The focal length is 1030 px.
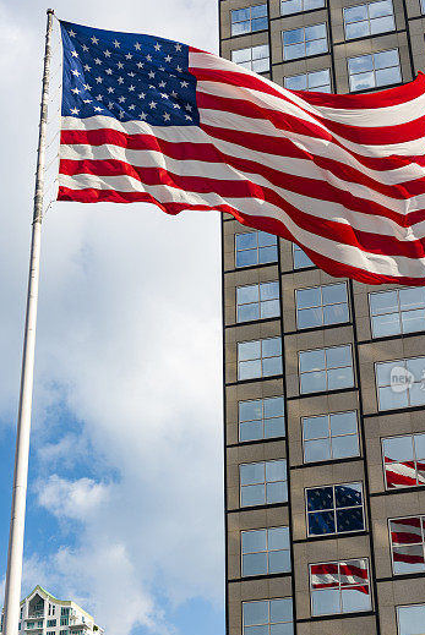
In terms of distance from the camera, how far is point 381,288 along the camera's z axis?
173ft

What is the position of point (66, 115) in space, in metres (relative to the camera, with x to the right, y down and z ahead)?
(-2.61, -3.62, 18.96)

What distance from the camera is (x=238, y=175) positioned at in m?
20.2

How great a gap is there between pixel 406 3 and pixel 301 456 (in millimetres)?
25725

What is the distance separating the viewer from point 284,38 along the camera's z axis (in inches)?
2486

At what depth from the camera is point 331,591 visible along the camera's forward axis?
46.9 m

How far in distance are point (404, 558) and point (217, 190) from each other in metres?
29.6

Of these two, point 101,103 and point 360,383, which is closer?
point 101,103

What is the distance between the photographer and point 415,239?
20.0m

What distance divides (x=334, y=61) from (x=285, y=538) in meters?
26.7

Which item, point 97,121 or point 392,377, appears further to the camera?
point 392,377

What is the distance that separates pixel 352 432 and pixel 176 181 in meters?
33.2

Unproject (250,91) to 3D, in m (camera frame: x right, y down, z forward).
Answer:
(0.75, -4.43, 20.55)

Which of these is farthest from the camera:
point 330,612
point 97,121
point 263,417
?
point 263,417

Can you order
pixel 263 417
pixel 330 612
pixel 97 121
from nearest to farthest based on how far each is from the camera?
pixel 97 121
pixel 330 612
pixel 263 417

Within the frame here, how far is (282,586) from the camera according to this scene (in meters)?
53.1

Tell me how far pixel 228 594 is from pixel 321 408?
36.8 ft

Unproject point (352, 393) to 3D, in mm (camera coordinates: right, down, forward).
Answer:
(7067, 3839, 51982)

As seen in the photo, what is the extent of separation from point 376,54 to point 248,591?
30.3 meters

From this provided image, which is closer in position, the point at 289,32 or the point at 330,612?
the point at 330,612

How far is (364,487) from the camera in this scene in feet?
162

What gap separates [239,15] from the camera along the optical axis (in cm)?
6815

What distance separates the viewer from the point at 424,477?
46644mm
